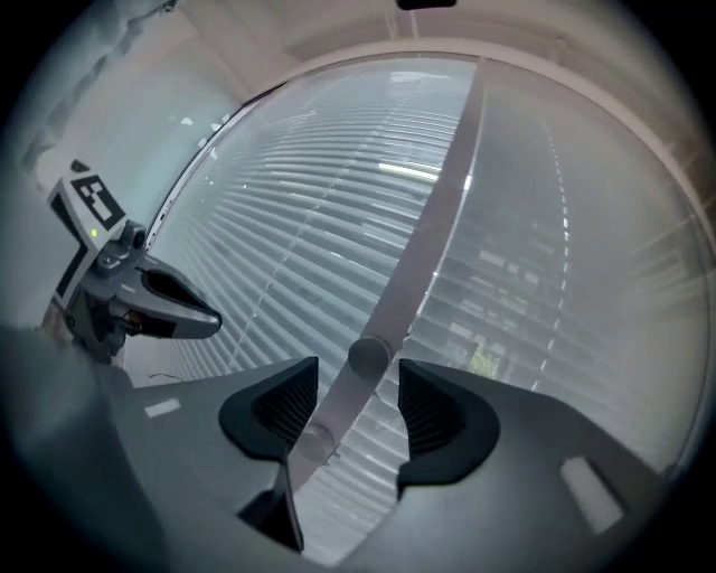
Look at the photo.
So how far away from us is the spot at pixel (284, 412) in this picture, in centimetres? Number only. 6.4
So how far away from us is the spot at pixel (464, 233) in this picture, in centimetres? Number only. 14.1
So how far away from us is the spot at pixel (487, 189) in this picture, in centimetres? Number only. 14.2
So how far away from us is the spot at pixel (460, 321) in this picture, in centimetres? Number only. 12.9
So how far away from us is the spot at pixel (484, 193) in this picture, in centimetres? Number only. 14.3
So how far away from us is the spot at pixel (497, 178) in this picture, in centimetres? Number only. 14.1
